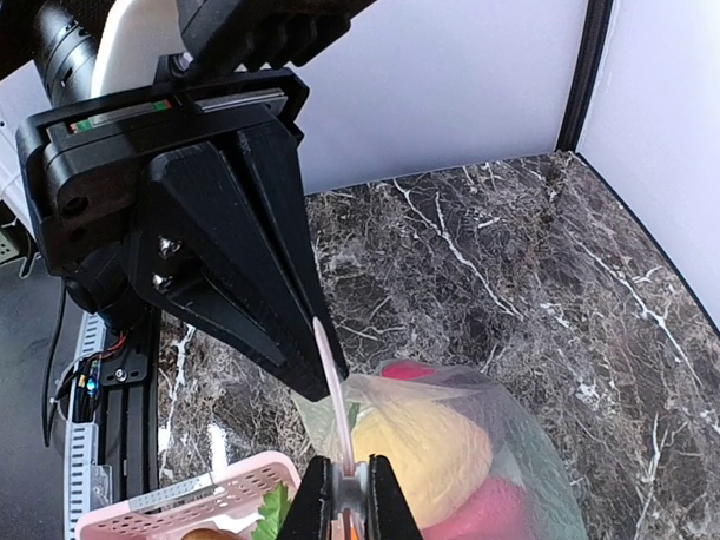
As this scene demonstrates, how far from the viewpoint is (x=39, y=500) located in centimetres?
30.4

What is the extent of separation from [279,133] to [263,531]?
30.2 cm

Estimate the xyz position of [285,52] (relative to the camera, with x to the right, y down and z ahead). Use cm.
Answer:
(-1.7, -5.0, 8.2)

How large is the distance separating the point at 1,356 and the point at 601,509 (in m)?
0.783

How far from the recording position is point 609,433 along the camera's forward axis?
13.52 inches

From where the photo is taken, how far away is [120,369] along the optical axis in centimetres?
40.5

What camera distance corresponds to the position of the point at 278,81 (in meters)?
0.135

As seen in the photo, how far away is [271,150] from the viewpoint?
0.112m

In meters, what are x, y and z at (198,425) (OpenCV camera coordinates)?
(-0.168, 0.162, 0.378)

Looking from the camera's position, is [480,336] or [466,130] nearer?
[480,336]

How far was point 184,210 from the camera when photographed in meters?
0.091

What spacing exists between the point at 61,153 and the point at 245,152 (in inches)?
1.96

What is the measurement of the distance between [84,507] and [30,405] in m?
0.172

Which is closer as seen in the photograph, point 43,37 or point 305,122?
point 43,37

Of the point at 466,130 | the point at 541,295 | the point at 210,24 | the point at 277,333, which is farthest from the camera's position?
the point at 466,130

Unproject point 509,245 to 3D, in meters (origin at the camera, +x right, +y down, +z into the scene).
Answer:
(0.199, -0.032, 0.511)

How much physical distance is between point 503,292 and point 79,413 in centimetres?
53.2

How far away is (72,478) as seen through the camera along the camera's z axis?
327 millimetres

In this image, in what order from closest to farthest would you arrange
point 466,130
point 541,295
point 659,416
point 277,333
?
1. point 277,333
2. point 659,416
3. point 541,295
4. point 466,130

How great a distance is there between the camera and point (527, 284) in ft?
1.541

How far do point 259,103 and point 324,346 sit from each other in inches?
3.05

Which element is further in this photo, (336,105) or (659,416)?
(336,105)

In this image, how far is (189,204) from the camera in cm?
9.1
